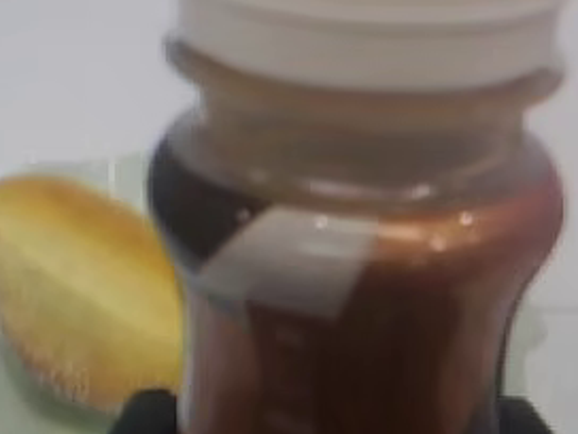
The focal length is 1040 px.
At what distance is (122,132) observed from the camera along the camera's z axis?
22.30 inches

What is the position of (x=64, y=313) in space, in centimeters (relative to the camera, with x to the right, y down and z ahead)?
(-7.1, 3.1, 33.4)

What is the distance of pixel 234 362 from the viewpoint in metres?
0.081

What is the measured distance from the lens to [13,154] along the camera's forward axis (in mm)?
533

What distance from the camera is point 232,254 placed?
78 millimetres

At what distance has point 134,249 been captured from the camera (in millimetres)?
344

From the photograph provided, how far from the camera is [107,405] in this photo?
1.110 ft

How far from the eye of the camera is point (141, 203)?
415mm

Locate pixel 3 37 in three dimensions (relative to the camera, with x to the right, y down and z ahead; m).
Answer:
(-0.181, -0.114, 0.665)

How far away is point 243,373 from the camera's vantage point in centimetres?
8.1

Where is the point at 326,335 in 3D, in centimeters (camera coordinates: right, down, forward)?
(0.3, 0.9, 7.7)

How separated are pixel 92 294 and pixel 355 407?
263 millimetres

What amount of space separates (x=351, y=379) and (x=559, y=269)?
0.432 meters

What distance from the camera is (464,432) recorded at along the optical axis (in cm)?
8.6
